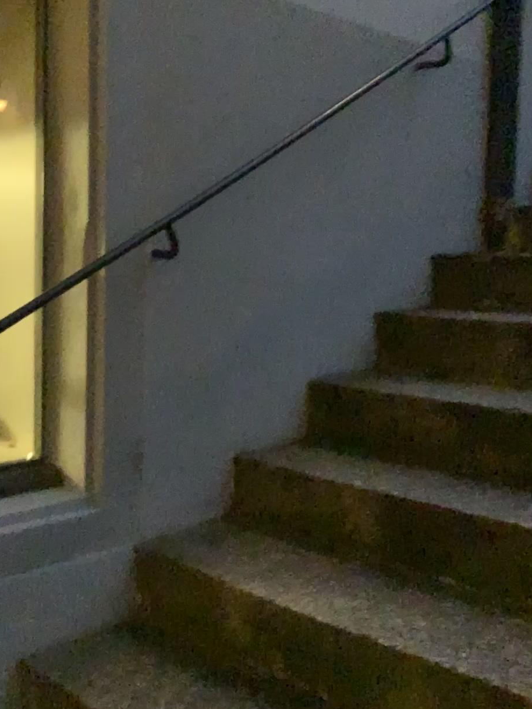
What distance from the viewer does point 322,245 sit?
2636mm

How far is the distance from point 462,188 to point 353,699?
1909 mm

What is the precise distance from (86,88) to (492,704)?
1.49 meters

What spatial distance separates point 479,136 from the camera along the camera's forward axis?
3216 mm

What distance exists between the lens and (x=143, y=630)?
6.98 ft

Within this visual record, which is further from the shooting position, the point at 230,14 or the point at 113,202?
the point at 230,14

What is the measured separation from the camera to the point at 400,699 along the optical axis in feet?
5.58

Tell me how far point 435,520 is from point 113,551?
74cm

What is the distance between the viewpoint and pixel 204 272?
2.31 meters

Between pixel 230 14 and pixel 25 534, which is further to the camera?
pixel 230 14

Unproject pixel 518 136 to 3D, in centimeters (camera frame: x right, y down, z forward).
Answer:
(92, -79, 337)

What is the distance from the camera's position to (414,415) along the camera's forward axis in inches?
96.1

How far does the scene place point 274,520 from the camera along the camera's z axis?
2347 mm

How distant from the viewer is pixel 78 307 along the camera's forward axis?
2.15 meters

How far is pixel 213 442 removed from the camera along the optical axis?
7.83 feet

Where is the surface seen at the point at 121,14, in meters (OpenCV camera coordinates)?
(-0.33, -0.77, 2.05)

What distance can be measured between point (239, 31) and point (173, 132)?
35 centimetres

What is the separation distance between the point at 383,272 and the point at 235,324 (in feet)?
2.17

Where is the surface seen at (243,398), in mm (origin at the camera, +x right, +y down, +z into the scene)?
(-59, 116, 2457)

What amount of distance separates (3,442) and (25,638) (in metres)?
0.52
